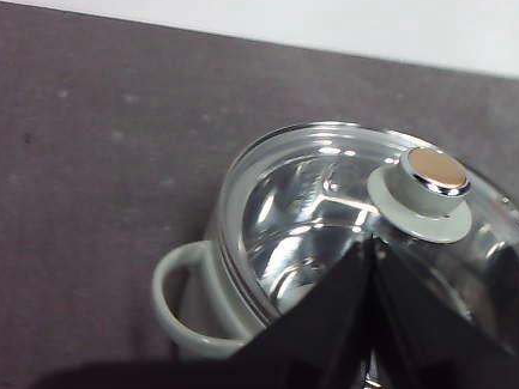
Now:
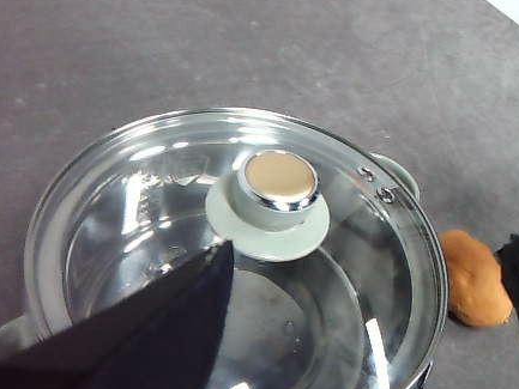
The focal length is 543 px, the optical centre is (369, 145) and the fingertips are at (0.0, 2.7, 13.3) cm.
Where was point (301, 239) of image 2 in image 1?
[444, 228]
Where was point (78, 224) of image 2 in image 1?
[264, 189]
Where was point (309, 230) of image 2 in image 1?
[452, 223]
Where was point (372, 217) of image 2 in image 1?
[496, 248]
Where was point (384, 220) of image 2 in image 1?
[512, 250]
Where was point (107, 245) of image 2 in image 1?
[276, 222]
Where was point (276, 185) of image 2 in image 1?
[433, 172]
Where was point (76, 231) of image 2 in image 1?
[261, 194]
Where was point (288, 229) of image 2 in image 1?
[434, 217]
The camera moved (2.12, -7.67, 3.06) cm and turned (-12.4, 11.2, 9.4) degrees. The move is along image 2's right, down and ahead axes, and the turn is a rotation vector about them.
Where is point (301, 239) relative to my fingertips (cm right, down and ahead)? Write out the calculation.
In image 1: (444, 228)
Lens distortion: small
With the camera's turn undone = (444, 228) rotated by (12.4, -11.2, -9.4) degrees = (340, 105)
Disparity in y = 105 - 239 = -134 px
Pixels from centre = 105 - 145 = -40 px
Depth = (focal length * move down - pixels from centre * move ahead) / disparity = (543 * (-7.67) - (-40) * 3.06) / (-134) = (-4164.81 - (-122.4)) / (-134) = -4042.41 / (-134) = 30.2 cm
Right of the camera = (x - centre x) * depth / focal length = (301 - 369) * 30.2 / 543 = -3.8 cm
Down from the camera = (y - centre y) * depth / focal length = (239 - 145) * 30.2 / 543 = 5.2 cm
Offset = (right, down, depth) - fingertips = (-3.8, 5.2, 30.2) - (0.0, 2.7, 13.3) = (-3.8, 2.5, 16.9) cm
Is that point where the fingertips would close? no
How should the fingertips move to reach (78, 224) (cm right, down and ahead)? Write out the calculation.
In image 1: (264, 189)
Lens distortion: small
With the camera's turn undone = (264, 189) rotated by (12.4, -11.2, -9.4) degrees = (147, 97)
Disparity in y = 97 - 224 = -127 px
Pixels from centre = 97 - 145 = -48 px
Depth = (focal length * move down - pixels from centre * move ahead) / disparity = (543 * (-7.67) - (-48) * 3.06) / (-127) = (-4164.81 - (-146.88)) / (-127) = -4017.93 / (-127) = 31.6 cm
Right of the camera = (x - centre x) * depth / focal length = (78 - 369) * 31.6 / 543 = -16.9 cm
Down from the camera = (y - centre y) * depth / focal length = (224 - 145) * 31.6 / 543 = 4.6 cm
Offset = (right, down, depth) - fingertips = (-16.9, 4.6, 31.6) - (0.0, 2.7, 13.3) = (-16.9, 1.9, 18.3) cm
Is that point where the fingertips would close? no
